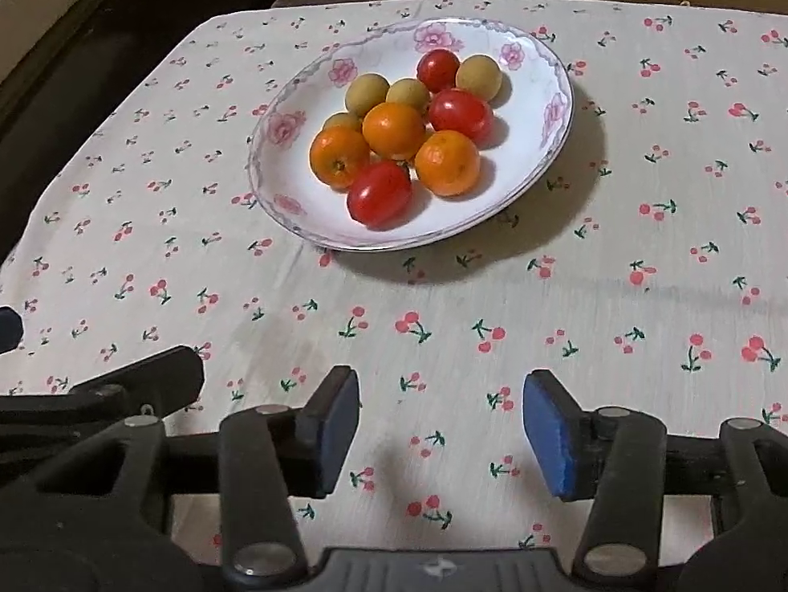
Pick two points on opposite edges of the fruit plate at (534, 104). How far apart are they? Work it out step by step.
Actual size ≈ 18.2 cm
Edge pixels: (257, 199), (564, 70)
Size in pixels = sqrt((564 - 257)^2 + (199 - 70)^2) = 333 px
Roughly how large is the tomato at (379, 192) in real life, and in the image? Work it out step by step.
Actual size ≈ 3.6 cm
Edge pixels: (364, 225), (395, 162)
Size in pixels = sqrt((395 - 364)^2 + (225 - 162)^2) = 70 px
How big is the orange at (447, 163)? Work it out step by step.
Actual size ≈ 3.3 cm
Edge pixels: (425, 186), (471, 141)
Size in pixels = sqrt((471 - 425)^2 + (186 - 141)^2) = 64 px
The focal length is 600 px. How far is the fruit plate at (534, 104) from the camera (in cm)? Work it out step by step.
Depth = focal length * actual size / size in pixels = 600 * 18.2 / 333 = 32.8 cm
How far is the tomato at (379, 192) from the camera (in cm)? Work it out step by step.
Depth = focal length * actual size / size in pixels = 600 * 3.6 / 70 = 30.9 cm
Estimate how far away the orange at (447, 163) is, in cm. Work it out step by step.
Depth = focal length * actual size / size in pixels = 600 * 3.3 / 64 = 30.9 cm
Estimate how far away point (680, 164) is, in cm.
30.3
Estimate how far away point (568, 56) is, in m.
0.37
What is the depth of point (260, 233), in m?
0.34
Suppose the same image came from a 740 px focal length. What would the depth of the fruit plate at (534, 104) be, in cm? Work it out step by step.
Depth = focal length * actual size / size in pixels = 740 * 18.2 / 333 = 40.4 cm
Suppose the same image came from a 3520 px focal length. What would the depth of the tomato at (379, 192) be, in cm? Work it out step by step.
Depth = focal length * actual size / size in pixels = 3520 * 3.6 / 70 = 181.0 cm
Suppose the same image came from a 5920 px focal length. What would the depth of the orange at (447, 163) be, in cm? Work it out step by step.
Depth = focal length * actual size / size in pixels = 5920 * 3.3 / 64 = 305.2 cm
